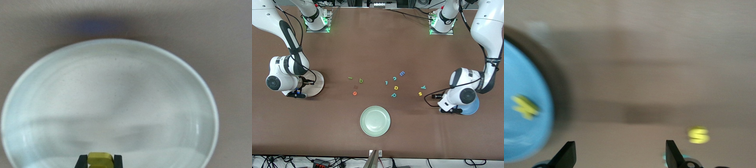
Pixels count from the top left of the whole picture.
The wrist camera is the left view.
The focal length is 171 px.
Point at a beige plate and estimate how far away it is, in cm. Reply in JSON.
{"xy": [106, 98], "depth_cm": 16.1}
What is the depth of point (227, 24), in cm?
13.6
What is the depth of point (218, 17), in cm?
13.4
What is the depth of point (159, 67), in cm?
14.2
